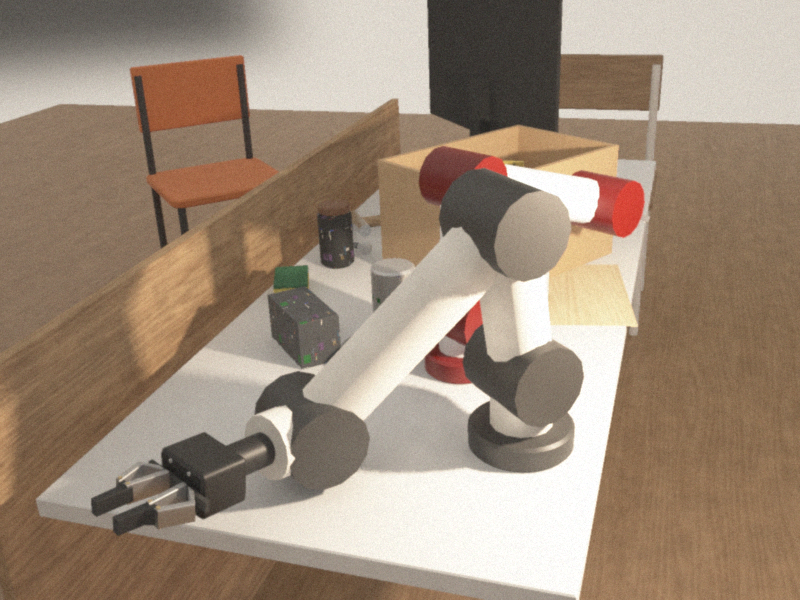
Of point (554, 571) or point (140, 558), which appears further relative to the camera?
point (140, 558)

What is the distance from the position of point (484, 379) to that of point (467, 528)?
0.19m

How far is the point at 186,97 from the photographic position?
326.9cm

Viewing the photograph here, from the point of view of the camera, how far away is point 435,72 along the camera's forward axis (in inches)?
91.18

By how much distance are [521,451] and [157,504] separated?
1.436 feet

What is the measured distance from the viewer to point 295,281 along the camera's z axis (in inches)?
64.09

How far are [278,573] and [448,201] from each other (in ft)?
3.99

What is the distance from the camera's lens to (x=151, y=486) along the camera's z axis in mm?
952

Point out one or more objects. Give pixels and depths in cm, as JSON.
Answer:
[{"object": "jar", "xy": [335, 234], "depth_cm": 172.2}, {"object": "box", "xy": [304, 326], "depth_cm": 135.1}]

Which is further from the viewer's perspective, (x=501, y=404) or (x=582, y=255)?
(x=582, y=255)

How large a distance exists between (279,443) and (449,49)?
1457 millimetres

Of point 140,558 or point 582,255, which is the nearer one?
point 140,558

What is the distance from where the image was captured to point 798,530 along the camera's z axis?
79.55 inches

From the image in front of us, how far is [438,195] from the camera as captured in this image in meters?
1.24

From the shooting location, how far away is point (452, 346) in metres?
1.31

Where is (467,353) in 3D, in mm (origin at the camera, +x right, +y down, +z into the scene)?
(86, 68, 1133)

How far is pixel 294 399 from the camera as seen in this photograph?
106.4 cm

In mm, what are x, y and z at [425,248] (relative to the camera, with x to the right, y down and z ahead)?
(47, -94, 1619)
